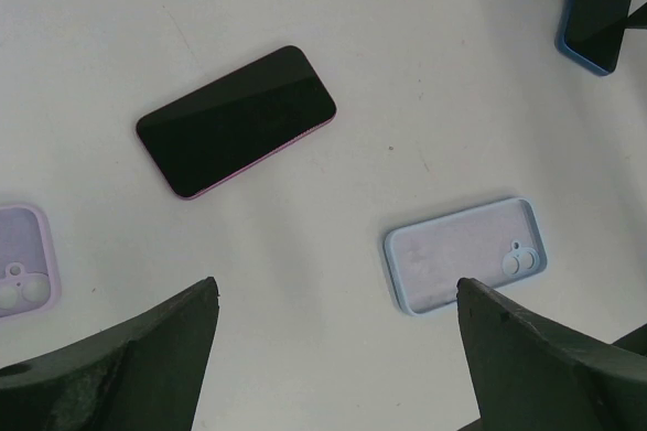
1. Is the lilac phone case located at <15, 261> sitting left or right of the fingertips?
Left, judging by the image.
2. Measured only along the gripper's pointing direction, how far away from the fingertips is the lilac phone case located at <15, 261>?
9.1 cm or so.
